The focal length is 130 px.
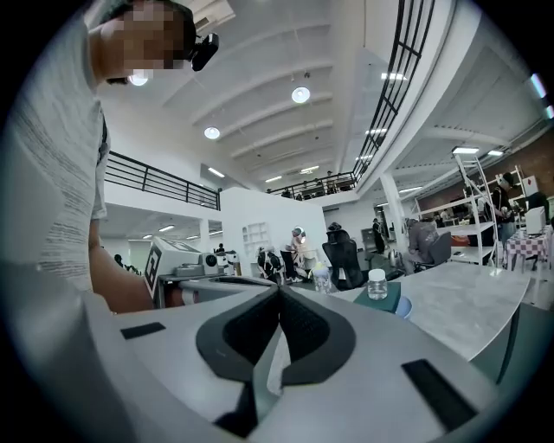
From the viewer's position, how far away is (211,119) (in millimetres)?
3762

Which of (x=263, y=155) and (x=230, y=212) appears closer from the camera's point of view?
(x=230, y=212)

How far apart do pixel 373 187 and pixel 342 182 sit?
63.54 inches

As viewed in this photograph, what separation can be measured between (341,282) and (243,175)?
20.600ft

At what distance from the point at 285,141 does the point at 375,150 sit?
374.6 centimetres

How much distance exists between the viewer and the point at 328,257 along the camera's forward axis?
181.9cm

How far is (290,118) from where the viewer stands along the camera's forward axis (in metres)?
4.330

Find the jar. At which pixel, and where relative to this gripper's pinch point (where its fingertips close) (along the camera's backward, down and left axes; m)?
(377, 284), offset (-0.294, 0.187, -0.383)

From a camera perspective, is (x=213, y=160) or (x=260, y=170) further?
(x=260, y=170)

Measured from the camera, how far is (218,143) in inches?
193.08

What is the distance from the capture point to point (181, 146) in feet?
11.731

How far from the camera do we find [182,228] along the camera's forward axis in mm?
4651

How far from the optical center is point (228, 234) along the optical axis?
455.0 centimetres

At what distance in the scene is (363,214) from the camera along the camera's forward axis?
5.245 metres

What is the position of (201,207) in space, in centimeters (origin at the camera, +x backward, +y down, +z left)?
(-412.6, -47.8, 267.9)

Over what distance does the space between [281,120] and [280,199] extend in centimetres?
319.0

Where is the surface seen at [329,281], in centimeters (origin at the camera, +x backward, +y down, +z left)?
(-64.6, 32.8, -27.2)
